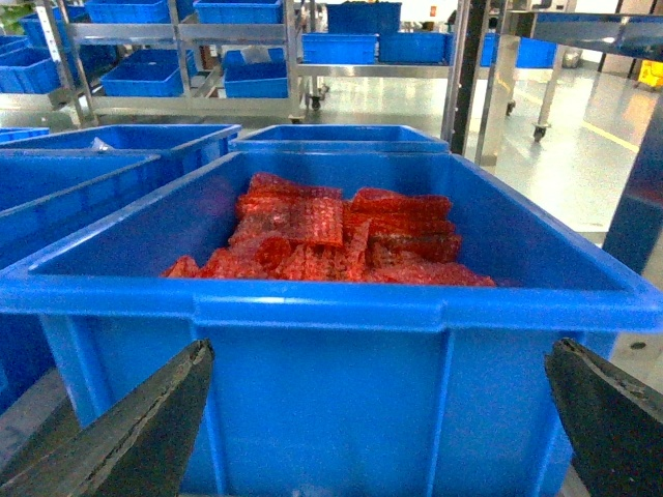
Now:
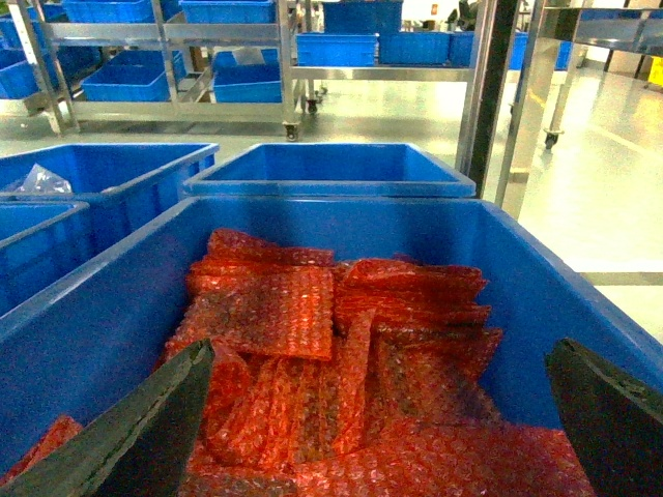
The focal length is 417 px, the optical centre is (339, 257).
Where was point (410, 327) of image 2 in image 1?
[397, 234]
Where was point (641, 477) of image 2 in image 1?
on the gripper
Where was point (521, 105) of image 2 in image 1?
[491, 91]
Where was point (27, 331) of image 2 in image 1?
[168, 198]
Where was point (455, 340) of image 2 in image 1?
[427, 242]
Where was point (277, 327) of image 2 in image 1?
[304, 228]
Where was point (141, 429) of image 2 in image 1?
on the gripper
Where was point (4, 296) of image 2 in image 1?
[118, 207]
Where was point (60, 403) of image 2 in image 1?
[180, 248]
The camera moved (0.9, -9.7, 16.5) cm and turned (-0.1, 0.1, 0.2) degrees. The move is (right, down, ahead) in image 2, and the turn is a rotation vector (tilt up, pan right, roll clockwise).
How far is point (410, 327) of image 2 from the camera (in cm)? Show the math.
Same point in image 1: (397, 234)
Lens distortion: small
Corrected for the turn = (397, 234) rotated by (0.1, -0.1, -0.2) degrees = (396, 233)
Shift in y = 233 - 327 = -94 px
Pixels from centre = 233 - 257 = -24 px
Depth = (focal length * move down - pixels from centre * move ahead) / shift = (417 * (-9.7) - (-24) * 16.5) / (-94) = (-4044.9 - (-396)) / (-94) = -3648.9 / (-94) = 38.8 cm
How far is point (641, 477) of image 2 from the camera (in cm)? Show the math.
Same point in image 1: it moves with the camera, so can't triangulate
Depth: about 7.5 cm
